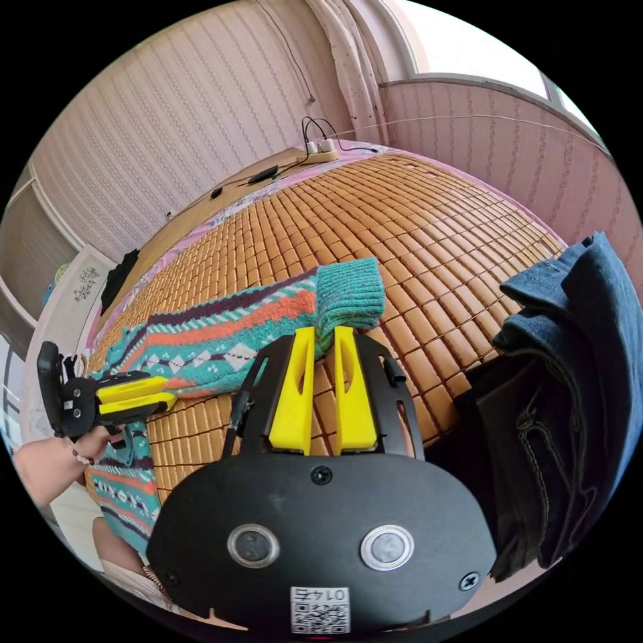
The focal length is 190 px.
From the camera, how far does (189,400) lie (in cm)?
26.0

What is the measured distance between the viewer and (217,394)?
0.808 ft

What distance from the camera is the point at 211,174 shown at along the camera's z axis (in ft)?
3.776
